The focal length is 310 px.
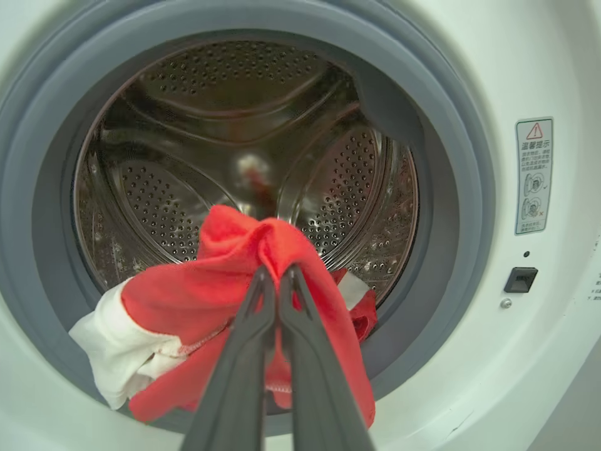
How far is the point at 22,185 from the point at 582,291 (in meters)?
0.354

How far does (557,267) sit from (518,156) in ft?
0.317

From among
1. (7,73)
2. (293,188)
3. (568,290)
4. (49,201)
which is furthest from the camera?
(293,188)

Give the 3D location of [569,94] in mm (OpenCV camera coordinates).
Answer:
(150, -73, 170)

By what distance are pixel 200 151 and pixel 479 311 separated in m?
0.377

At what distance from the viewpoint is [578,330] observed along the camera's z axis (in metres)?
0.238

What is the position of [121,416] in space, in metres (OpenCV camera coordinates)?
(-0.133, 0.142, 0.220)

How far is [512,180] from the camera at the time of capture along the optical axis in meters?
0.193

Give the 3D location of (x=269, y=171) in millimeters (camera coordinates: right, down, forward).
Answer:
(-47, -80, 458)

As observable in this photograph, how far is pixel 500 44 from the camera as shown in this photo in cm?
15.6

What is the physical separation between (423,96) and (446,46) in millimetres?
26

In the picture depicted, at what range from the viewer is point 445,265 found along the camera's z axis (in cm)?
21.8

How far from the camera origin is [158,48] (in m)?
0.134

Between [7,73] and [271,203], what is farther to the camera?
[271,203]

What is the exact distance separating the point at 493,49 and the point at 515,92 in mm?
28

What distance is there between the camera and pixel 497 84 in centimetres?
16.5

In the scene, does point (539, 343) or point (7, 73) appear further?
point (539, 343)

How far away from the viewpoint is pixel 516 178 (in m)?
0.193

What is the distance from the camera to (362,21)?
0.137 meters

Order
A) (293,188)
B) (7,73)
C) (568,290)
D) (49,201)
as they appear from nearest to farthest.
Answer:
(7,73), (49,201), (568,290), (293,188)

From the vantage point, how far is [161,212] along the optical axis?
0.423m

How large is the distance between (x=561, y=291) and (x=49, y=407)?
0.370 metres

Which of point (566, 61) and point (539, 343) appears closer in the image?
point (566, 61)
